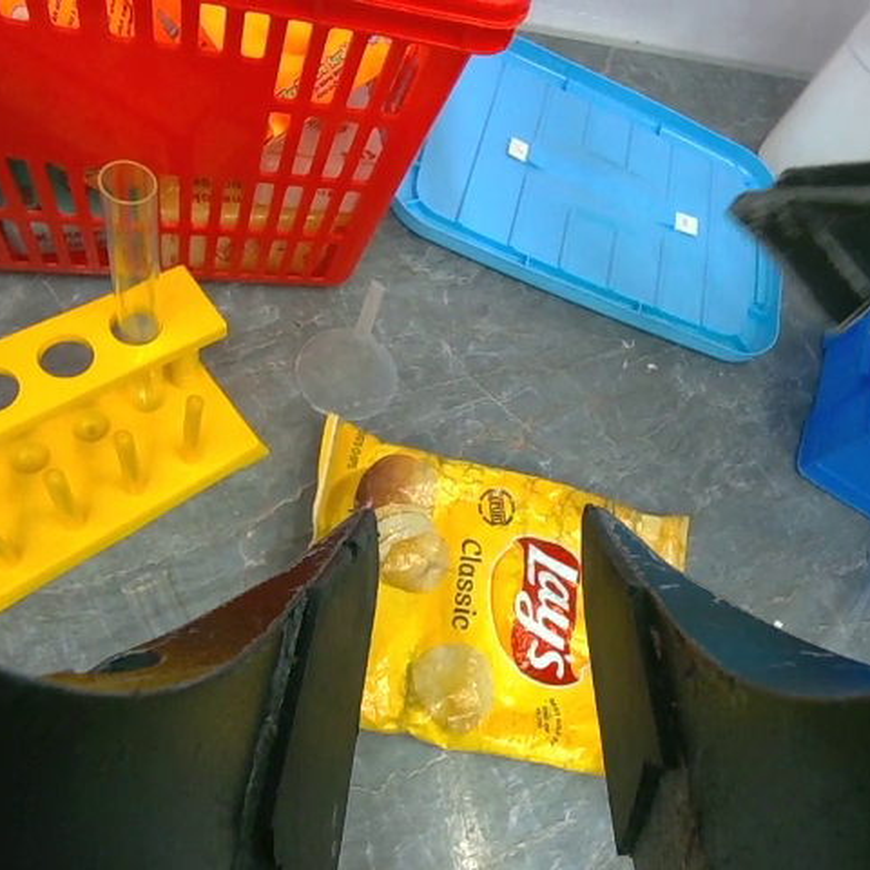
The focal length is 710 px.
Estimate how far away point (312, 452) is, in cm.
42.1
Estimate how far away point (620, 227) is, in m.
0.575
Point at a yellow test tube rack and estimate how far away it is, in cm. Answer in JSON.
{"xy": [19, 490], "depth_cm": 34.7}
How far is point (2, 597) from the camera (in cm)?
32.8
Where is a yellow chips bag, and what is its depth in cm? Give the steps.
Position in the image: (479, 660)
Edges: (433, 741), (511, 472)
Apparent span = sqrt((511 - 433)^2 + (741 - 472)^2) = 280 px
Physical span ≈ 16.3 cm
Distance from the camera = focal length * physical span / apparent span = 710 * 16.3 / 280 = 41.3 cm
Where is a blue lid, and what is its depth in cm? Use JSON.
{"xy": [555, 176], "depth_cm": 57.3}
